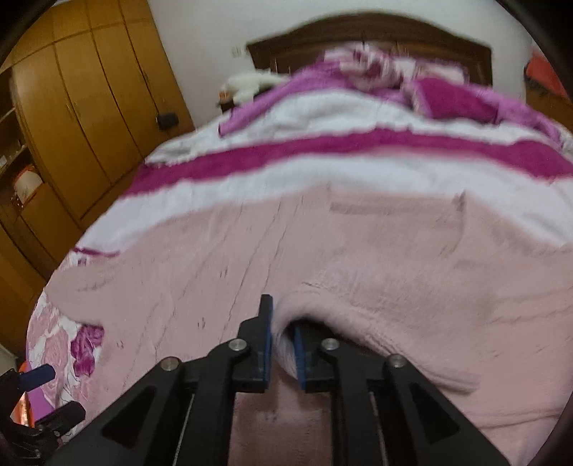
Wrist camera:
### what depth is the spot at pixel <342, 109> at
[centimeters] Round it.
43 cm

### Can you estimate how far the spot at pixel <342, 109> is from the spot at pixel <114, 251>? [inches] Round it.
22 in

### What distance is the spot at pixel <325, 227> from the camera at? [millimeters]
199 mm

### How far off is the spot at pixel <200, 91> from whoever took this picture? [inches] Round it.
69 in

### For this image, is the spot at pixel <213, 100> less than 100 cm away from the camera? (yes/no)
No

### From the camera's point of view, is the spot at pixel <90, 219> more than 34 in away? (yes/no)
Yes

